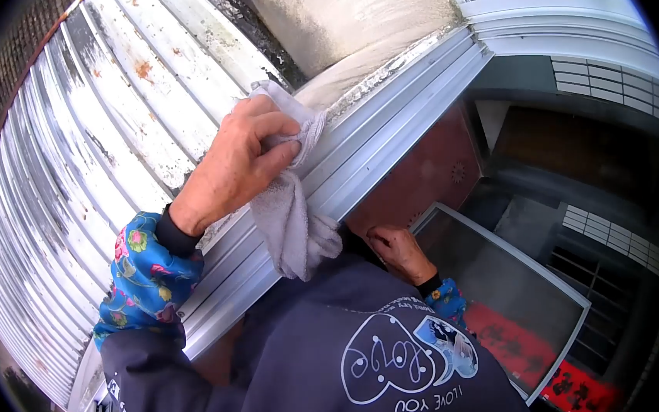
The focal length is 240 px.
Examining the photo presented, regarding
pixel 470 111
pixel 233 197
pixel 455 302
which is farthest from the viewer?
pixel 470 111

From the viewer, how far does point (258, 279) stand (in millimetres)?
299

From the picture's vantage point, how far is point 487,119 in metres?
1.466

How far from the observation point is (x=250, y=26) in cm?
103.0

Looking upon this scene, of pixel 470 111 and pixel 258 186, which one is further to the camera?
pixel 470 111

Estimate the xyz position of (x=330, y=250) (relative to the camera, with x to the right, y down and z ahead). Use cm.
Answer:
(0.2, 5.5, 29.7)

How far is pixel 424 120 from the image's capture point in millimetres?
343

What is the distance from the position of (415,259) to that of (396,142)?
0.662ft

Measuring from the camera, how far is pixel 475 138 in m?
1.591

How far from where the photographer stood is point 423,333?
0.203 meters

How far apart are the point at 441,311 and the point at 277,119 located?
38.0cm

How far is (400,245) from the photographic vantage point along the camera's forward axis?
400 millimetres

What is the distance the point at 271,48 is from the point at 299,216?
4.172ft

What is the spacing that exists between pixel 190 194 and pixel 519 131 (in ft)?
6.558

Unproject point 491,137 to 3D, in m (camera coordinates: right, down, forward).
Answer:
(1.343, -0.555, 1.582)

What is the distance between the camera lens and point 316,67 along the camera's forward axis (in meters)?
0.991

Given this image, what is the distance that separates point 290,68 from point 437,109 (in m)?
1.125

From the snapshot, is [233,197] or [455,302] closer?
[233,197]

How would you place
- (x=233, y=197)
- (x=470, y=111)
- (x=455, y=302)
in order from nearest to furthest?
1. (x=233, y=197)
2. (x=455, y=302)
3. (x=470, y=111)

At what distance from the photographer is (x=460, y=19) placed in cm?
34.9

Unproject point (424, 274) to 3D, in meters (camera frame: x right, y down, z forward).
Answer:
(0.166, 0.119, 0.380)

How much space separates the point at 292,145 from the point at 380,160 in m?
0.149
